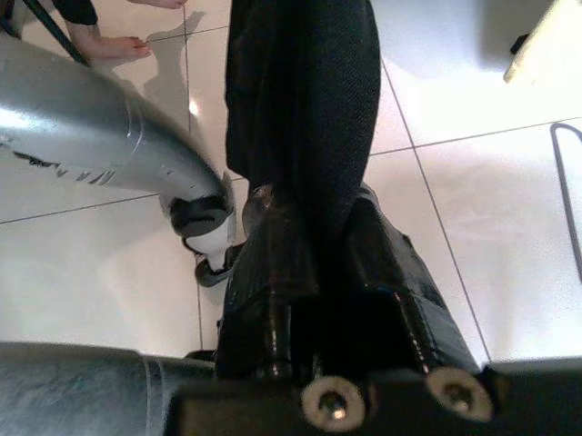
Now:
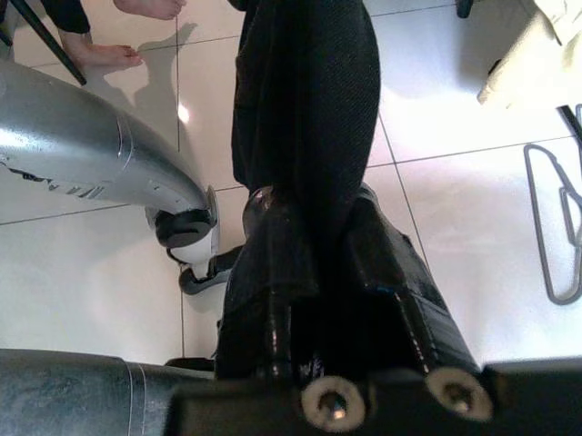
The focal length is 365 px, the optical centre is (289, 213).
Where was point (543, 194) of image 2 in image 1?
[573, 176]
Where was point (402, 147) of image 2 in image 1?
[421, 131]
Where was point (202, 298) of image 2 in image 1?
[218, 291]
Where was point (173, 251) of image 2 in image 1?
[188, 240]
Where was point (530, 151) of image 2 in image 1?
[557, 130]
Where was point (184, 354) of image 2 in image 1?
[202, 347]
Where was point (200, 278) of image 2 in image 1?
[216, 270]
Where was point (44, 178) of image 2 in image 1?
[51, 163]
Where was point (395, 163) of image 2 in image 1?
[413, 147]
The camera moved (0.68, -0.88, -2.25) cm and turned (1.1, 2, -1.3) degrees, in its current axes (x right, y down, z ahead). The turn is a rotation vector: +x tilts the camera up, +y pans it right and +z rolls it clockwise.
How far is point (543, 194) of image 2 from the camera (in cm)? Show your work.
Match in image 1: (573, 176)
Lens distortion: small
With the camera's turn undone = (573, 176) rotated by (-1.1, -2, 1.3) degrees = (553, 190)
Shift in x = 553 − 543 = 10 px
Pixels from centre = 553 − 289 = 264 px
Depth = (focal length × move right − pixels from centre × move ahead) / shift = (365 × 0.68 − 264 × (-2.25)) / 10 = (248.2 − (-594)) / 10 = 842.2 / 10 = 84.2 cm
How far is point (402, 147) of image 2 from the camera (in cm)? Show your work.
Match in image 1: (421, 131)
Lens distortion: small
With the camera's turn undone = (421, 131) rotated by (-1.1, -2, 1.3) degrees = (408, 142)
Shift in x = 408 − 402 = 6 px, too small to triangulate
Depth ≈ 92.9 cm
